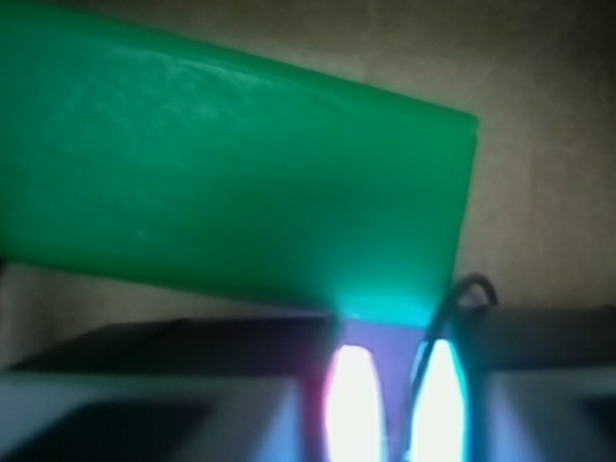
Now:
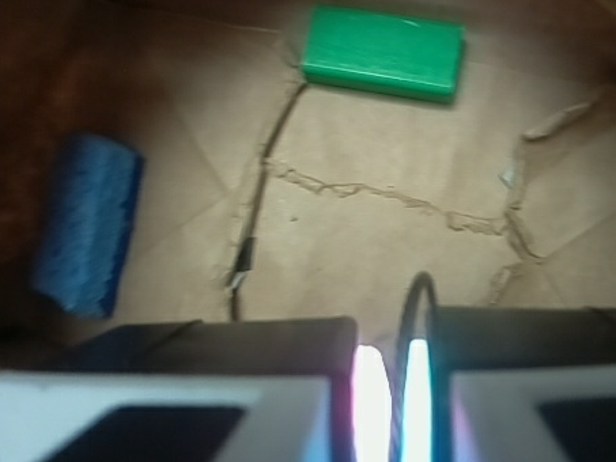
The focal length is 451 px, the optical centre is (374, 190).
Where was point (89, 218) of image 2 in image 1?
out of view
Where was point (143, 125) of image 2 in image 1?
out of view
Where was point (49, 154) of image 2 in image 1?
out of view
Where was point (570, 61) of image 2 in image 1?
out of view
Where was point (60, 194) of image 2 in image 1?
out of view
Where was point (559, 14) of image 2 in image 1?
out of view
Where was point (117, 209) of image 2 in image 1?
out of view
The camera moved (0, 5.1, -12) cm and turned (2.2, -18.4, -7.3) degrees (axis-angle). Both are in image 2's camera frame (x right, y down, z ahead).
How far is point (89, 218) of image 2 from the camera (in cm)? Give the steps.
Match in image 1: out of view, so can't triangulate
Depth by eye ≈ 16.8 cm
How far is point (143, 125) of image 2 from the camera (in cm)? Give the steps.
Match in image 1: out of view, so can't triangulate
Depth by eye ≈ 19.2 cm
